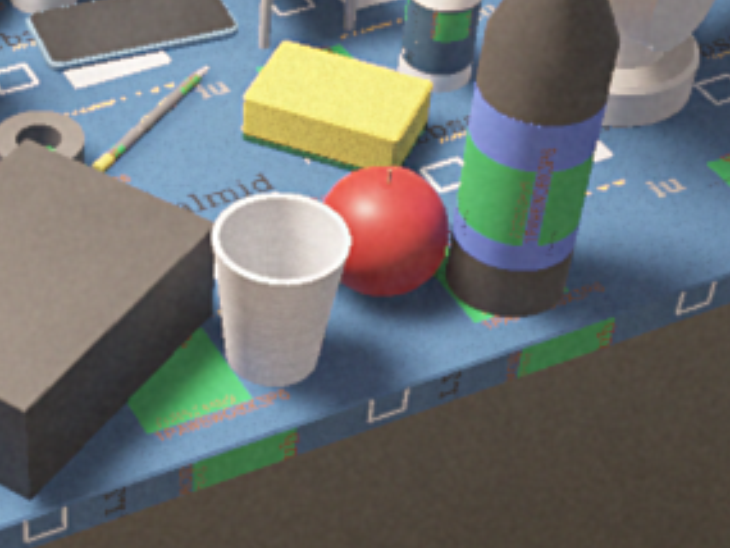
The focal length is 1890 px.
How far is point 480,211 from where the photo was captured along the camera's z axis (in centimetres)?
116.4

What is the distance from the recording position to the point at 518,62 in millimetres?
1087

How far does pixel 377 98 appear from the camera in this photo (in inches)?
51.27

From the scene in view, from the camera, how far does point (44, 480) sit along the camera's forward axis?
1064 millimetres

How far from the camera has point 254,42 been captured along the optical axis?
1.407 metres

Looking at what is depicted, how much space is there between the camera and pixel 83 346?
1.049 metres

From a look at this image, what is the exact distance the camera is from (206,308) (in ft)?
3.852

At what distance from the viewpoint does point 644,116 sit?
1.355 meters
